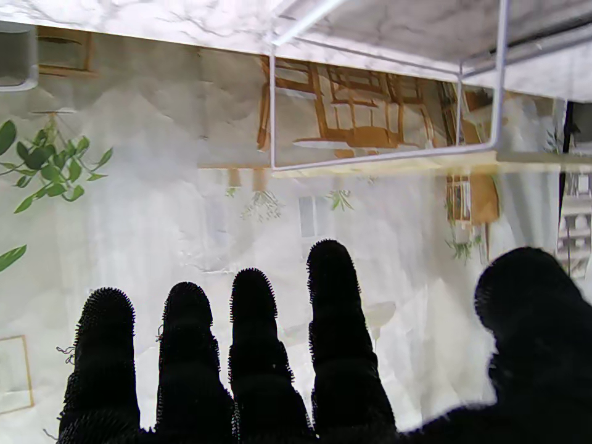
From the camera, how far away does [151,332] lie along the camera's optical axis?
61.8cm

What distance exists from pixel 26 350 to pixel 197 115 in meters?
0.522

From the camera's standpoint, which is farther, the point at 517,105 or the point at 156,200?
the point at 517,105

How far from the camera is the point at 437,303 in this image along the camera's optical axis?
1046 mm

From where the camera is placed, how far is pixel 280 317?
0.750 metres

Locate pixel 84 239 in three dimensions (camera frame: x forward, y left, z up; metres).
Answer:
(0.565, 0.375, -0.031)

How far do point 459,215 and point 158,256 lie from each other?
92.8cm

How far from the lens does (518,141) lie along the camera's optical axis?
135.7cm

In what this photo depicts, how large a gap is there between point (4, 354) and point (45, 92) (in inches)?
17.63

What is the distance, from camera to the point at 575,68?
0.631 m

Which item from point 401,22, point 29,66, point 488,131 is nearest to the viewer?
point 401,22

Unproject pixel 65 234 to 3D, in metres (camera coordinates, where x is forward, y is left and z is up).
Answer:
(0.552, 0.400, -0.022)

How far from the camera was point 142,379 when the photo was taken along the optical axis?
24.03 inches

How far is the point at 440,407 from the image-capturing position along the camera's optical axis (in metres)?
1.089

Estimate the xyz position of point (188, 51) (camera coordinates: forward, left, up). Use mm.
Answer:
(677, 222, 349)

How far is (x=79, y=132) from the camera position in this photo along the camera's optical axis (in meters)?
0.574

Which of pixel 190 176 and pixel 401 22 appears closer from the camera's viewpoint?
pixel 401 22

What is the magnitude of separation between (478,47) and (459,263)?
763 mm

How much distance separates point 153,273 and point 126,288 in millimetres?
54

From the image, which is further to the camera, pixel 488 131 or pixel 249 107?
pixel 488 131

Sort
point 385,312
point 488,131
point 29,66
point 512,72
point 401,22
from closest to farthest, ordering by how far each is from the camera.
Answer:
point 401,22 < point 29,66 < point 512,72 < point 385,312 < point 488,131

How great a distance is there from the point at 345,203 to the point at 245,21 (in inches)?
20.61

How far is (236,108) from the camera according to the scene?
719 mm
